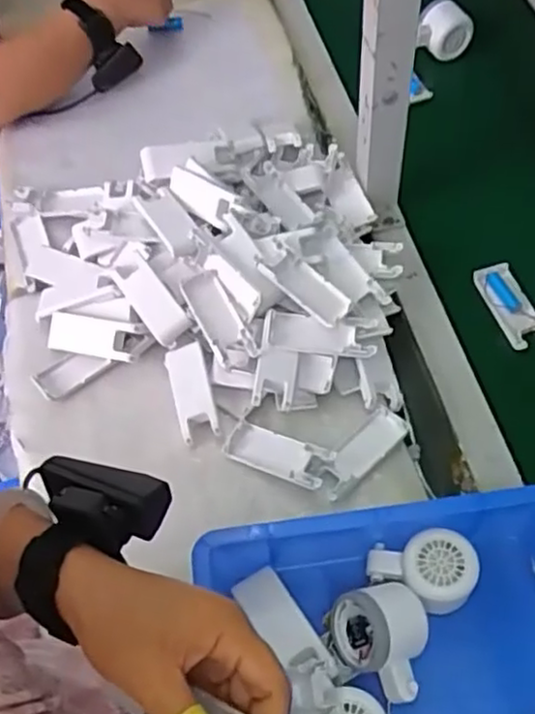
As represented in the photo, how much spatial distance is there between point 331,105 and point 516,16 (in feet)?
0.960

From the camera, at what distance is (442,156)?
3.082ft

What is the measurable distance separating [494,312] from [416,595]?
1.070ft

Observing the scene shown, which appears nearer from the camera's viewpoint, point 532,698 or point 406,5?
point 532,698

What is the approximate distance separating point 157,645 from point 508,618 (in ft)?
1.128

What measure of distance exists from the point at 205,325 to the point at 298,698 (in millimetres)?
348

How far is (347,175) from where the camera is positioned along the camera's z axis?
78.2 cm

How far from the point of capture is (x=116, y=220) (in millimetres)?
727

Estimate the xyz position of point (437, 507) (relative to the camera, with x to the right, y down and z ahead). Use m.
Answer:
(0.130, 0.115, 0.509)

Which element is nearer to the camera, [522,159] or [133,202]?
[133,202]

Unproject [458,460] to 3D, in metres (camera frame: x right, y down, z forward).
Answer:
(0.176, 0.096, 0.617)

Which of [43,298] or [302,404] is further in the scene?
[43,298]

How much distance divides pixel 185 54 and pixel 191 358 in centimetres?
51.2

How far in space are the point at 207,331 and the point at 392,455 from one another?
0.212 m

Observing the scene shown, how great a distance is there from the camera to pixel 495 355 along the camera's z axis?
694 mm

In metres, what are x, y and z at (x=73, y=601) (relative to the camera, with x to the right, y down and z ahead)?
(-0.096, 0.120, 0.325)

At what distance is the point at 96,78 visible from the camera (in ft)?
3.012

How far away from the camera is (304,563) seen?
0.554 meters

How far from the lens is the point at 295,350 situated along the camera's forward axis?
2.143ft

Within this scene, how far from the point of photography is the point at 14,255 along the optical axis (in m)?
0.773

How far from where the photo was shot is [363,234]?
0.741m

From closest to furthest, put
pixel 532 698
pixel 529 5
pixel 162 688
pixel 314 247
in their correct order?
pixel 162 688 < pixel 532 698 < pixel 314 247 < pixel 529 5

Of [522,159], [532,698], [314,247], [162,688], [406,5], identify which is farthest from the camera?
[522,159]
